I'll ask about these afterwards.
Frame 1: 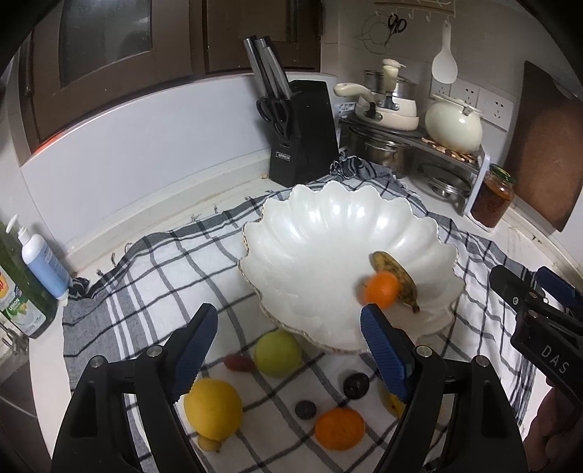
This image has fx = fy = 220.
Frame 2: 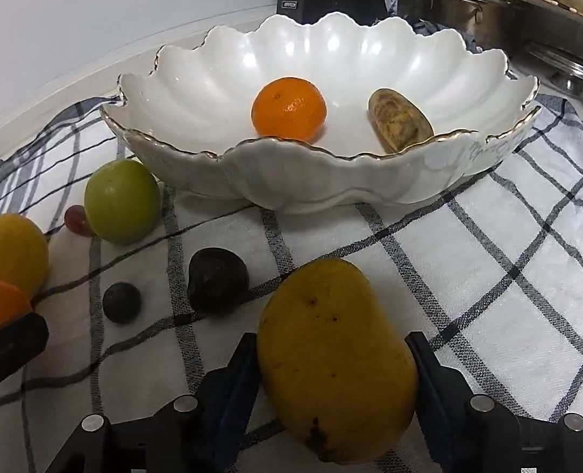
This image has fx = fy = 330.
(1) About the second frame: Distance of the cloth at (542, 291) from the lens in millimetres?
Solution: 129 mm
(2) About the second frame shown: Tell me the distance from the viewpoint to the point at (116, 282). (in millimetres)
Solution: 163 mm
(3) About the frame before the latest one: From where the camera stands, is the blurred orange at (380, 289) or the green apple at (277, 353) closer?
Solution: The green apple
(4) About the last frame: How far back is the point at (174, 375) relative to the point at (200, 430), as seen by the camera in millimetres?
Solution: 56 mm
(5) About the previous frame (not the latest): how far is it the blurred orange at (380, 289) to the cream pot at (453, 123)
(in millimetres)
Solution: 438 mm
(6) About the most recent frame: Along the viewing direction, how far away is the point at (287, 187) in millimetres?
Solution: 121 mm
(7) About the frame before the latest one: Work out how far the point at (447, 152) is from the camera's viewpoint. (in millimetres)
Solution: 381 mm
